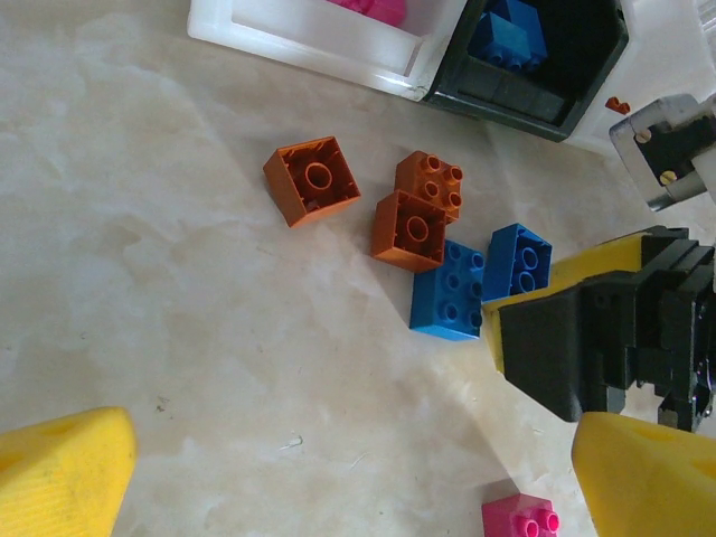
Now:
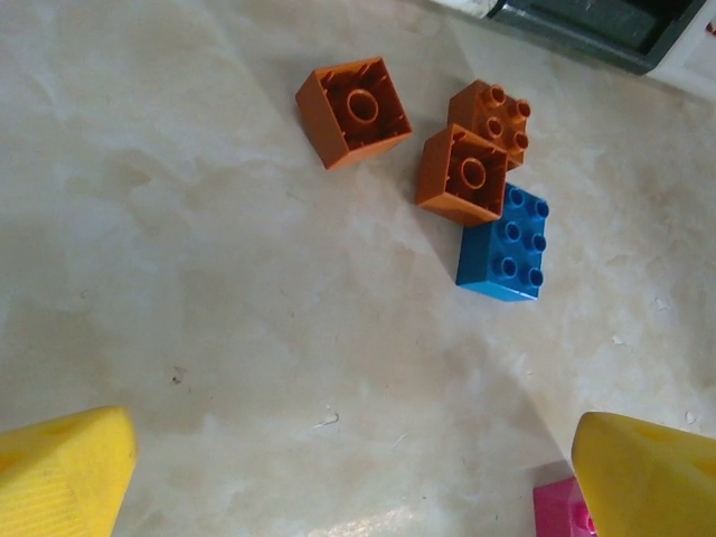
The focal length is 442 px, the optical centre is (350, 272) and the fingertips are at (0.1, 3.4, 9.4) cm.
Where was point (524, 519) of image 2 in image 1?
[474, 532]
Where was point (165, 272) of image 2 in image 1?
[151, 316]
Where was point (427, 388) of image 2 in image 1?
[382, 414]
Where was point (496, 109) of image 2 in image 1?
[433, 174]
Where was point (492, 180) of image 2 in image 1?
[434, 234]
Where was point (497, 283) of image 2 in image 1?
[442, 326]
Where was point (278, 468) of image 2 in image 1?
[248, 486]
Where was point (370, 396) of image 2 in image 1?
[331, 421]
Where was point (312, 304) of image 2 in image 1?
[278, 341]
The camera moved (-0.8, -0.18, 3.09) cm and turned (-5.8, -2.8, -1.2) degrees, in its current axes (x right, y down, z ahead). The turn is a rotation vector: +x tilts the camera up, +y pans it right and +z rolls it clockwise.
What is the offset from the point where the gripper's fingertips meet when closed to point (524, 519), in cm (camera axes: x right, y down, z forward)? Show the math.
Match in image 1: (474, 532)
Lens distortion: small
Corrected for the turn = (474, 532) rotated by (5.8, 2.8, 1.2) degrees = (486, 481)
Disparity in x = 486 − 524 = -38 px
Pixels from centre = 486 − 350 = 136 px
Depth = (focal length × move right − pixels from centre × move ahead) / disparity = (442 × (-0.8) − 136 × 3.09) / (-38) = (-353.6 − 420.24) / (-38) = -773.84 / (-38) = 20.4 cm
Right of the camera ≈ 8.2 cm
Down from the camera ≈ 11.6 cm
Offset = (right, down, depth) − fingertips = (8.2, 11.6, 20.4) − (0.1, 3.4, 9.4) = (8.1, 8.2, 11.0) cm
Between the fingers? no
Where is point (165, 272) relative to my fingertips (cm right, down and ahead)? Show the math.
Match in image 1: (151, 316)
Lens distortion: small
Corrected for the turn = (151, 316) rotated by (5.8, 2.8, 1.2) degrees = (177, 267)
Disparity in x = 177 − 165 = 12 px
Pixels from centre = 177 − 350 = -173 px
Depth = (focal length × move right − pixels from centre × move ahead) / disparity = (442 × (-0.8) − (-173) × 3.09) / 12 = (-353.6 − (-534.57)) / 12 = 180.97 / 12 = 15.1 cm
Right of the camera = (x − centre x) × depth / focal length = (165 − 350) × 15.1 / 442 = -6.3 cm
Down from the camera = (y − centre y) × depth / focal length = (272 − 272) × 15.1 / 442 = 0.0 cm
Offset = (right, down, depth) − fingertips = (-6.3, 0.0, 15.1) − (0.1, 3.4, 9.4) = (-6.4, -3.4, 5.7) cm
Between the fingers? no
